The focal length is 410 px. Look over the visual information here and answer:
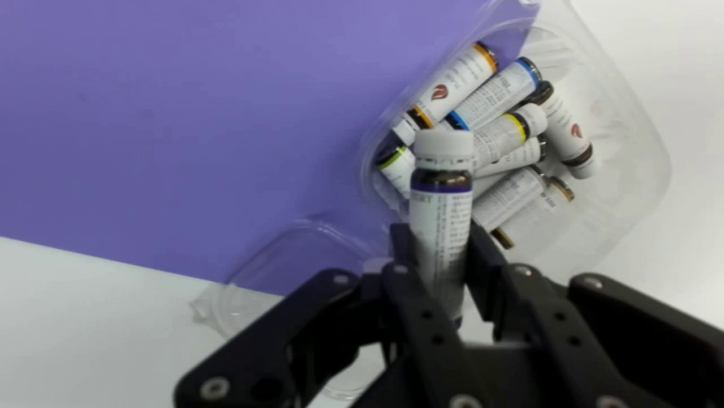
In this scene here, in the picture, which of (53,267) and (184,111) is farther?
(53,267)

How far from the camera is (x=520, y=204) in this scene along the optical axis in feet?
0.991

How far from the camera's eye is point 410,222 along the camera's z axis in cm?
16.1

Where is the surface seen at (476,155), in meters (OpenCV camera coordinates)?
(0.071, -0.032, 0.262)

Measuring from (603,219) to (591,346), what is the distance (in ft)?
0.982

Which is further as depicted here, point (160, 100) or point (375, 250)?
point (375, 250)

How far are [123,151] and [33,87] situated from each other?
59 mm

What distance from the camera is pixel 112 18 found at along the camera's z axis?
245mm

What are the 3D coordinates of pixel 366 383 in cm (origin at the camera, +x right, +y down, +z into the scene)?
(0.3, 16.2, 37.8)

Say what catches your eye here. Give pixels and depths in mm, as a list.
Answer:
- vial [440, 226]: 154 mm
- purple sheet [170, 130]: 274 mm
- plastic box [628, 181]: 336 mm

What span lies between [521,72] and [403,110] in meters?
0.079

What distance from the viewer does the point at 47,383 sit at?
0.331m

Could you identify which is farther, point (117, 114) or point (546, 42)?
point (546, 42)

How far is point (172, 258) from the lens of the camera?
1.008 feet

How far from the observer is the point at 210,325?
333 millimetres

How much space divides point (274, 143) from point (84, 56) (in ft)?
0.399

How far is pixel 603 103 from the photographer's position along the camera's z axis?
1.008 ft

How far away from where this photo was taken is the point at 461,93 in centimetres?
26.7
